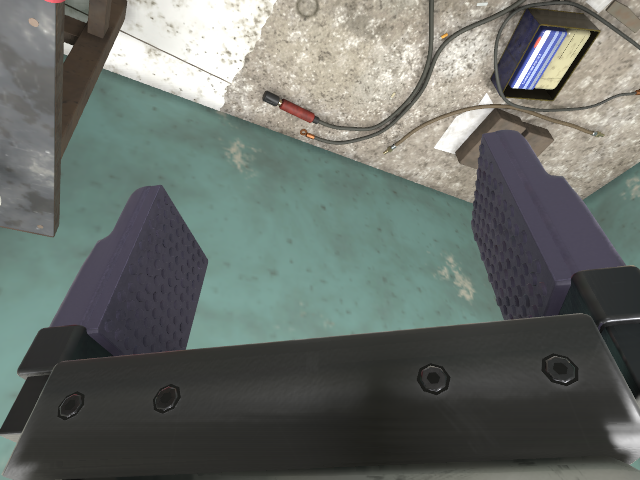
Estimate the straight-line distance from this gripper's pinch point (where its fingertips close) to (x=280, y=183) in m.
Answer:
1.044

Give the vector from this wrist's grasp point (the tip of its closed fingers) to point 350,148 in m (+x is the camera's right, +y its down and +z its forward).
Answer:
(0.103, -0.301, 1.233)

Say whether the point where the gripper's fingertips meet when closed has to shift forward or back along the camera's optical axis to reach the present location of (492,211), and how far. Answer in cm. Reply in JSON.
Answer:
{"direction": "back", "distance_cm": 2.2}

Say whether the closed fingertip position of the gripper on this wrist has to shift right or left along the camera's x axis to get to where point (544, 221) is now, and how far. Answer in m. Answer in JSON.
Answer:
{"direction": "right", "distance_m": 0.046}

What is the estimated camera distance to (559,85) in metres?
1.130

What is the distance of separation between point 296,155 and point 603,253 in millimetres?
1227

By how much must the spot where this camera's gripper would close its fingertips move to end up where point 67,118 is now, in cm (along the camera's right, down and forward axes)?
(-43.1, -19.6, 55.0)

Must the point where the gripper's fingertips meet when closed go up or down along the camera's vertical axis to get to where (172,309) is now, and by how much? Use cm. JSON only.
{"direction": "down", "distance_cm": 3.2}

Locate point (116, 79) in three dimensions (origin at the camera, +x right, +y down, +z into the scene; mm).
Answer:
(-548, -432, 1078)

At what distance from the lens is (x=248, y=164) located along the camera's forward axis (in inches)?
44.81

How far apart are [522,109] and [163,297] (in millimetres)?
1408

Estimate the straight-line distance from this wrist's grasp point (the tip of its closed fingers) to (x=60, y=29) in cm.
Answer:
41.4

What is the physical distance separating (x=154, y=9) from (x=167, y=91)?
22.4cm

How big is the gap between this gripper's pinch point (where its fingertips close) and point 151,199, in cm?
5.3

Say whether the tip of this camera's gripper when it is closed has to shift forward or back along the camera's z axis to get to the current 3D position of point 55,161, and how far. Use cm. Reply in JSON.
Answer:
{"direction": "forward", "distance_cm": 37.8}

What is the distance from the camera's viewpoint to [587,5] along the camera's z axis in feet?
3.385

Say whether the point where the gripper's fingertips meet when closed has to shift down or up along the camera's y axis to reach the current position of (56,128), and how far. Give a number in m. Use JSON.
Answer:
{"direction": "up", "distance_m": 0.121}

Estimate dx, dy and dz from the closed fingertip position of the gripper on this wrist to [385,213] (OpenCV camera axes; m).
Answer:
(0.214, -0.076, 1.188)

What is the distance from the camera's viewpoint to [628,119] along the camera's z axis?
4.412 ft

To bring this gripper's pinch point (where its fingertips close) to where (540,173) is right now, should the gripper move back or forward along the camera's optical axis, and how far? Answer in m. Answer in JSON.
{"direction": "back", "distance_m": 0.036}
